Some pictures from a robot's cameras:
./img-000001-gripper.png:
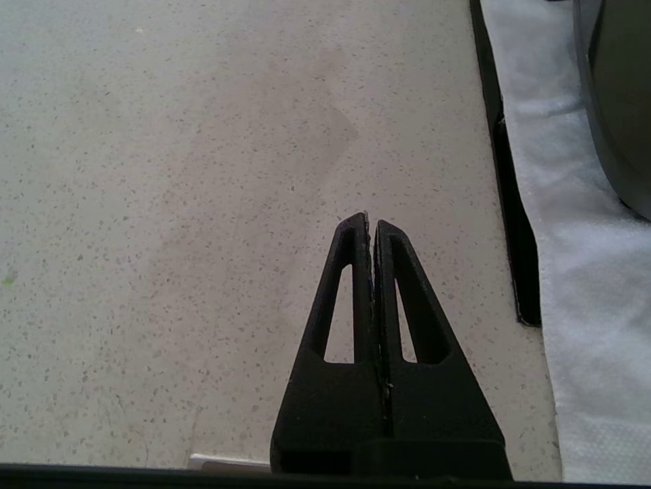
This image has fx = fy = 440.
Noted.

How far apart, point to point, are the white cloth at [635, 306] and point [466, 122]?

~20.6 centimetres

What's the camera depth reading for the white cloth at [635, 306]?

~30.9 centimetres

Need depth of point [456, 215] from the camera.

~35.7 centimetres

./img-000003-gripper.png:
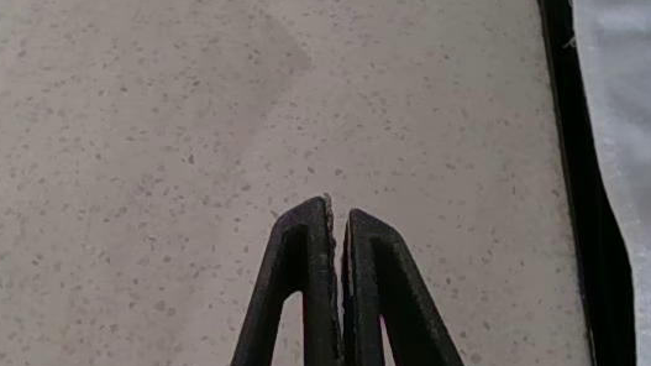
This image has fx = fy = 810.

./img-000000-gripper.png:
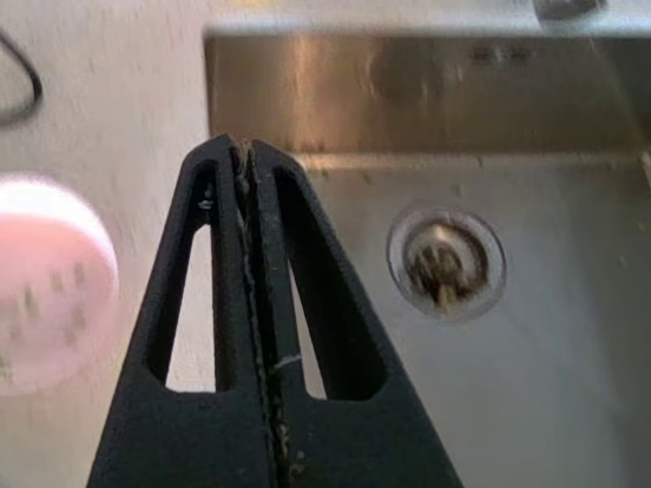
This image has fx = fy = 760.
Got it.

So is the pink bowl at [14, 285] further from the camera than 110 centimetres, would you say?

nope

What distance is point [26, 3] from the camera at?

~52.0 centimetres

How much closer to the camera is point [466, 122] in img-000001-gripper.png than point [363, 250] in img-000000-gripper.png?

34.5 centimetres

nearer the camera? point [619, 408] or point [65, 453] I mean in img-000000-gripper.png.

point [65, 453]

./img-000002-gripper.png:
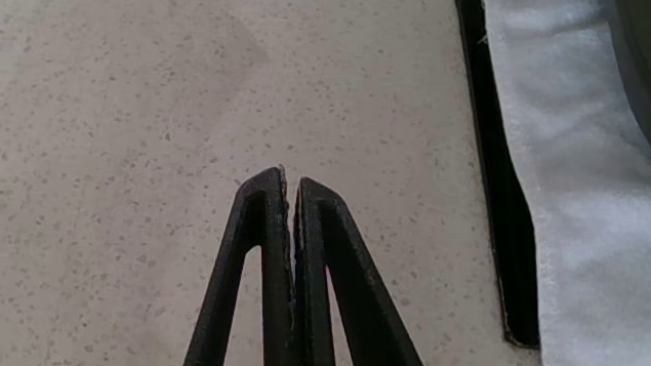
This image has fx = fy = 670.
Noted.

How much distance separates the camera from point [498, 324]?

~33.2 centimetres

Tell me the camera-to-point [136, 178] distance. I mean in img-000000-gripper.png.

~49.6 centimetres

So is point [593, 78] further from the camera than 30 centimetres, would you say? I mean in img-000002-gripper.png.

yep

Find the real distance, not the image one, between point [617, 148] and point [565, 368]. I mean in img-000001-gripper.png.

~16.2 centimetres

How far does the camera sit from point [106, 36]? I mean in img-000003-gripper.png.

~41.7 centimetres

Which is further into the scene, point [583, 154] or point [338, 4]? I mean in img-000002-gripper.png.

point [338, 4]

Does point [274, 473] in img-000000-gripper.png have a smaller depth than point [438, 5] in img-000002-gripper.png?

yep

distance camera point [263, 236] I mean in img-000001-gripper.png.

~35.1 centimetres

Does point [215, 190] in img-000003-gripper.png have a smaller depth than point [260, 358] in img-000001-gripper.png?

nope

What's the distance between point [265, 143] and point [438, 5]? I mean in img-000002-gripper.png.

~16.0 centimetres

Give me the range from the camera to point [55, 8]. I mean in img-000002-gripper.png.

~41.2 centimetres

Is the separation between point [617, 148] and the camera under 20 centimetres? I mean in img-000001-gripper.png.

nope

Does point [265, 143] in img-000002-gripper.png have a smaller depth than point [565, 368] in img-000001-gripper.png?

nope

